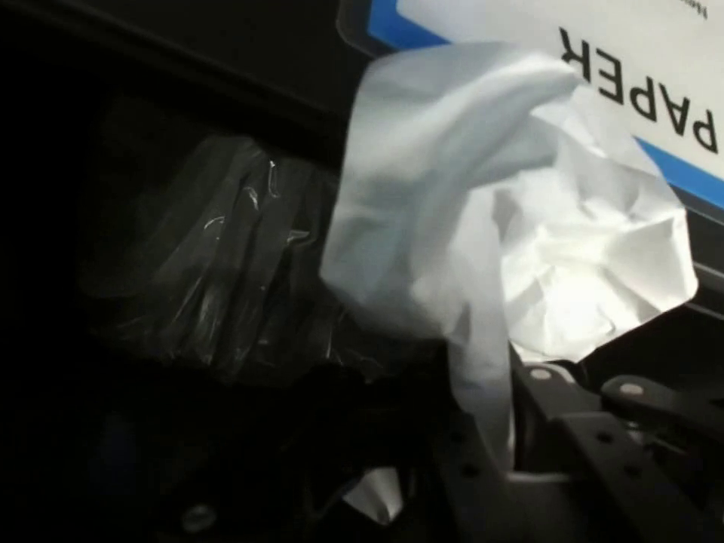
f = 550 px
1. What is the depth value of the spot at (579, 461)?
Estimated at 10.0 cm.
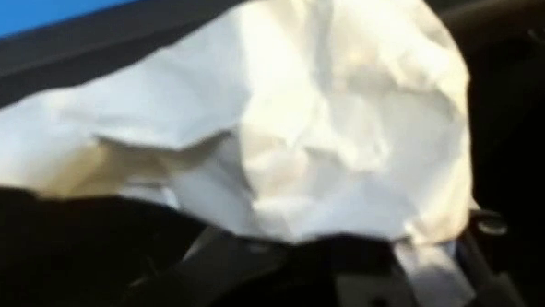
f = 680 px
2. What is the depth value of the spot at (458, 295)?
Estimated at 12.1 cm.
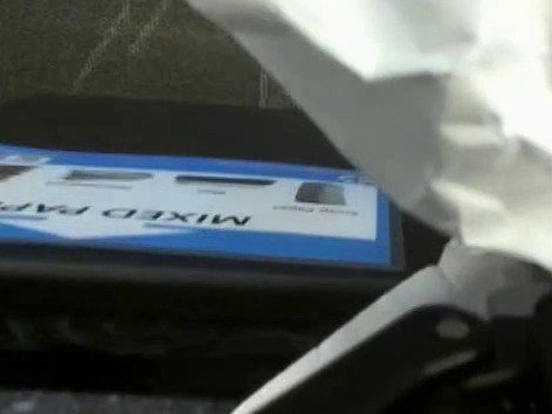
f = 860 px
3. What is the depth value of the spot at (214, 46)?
Estimated at 101.0 cm.
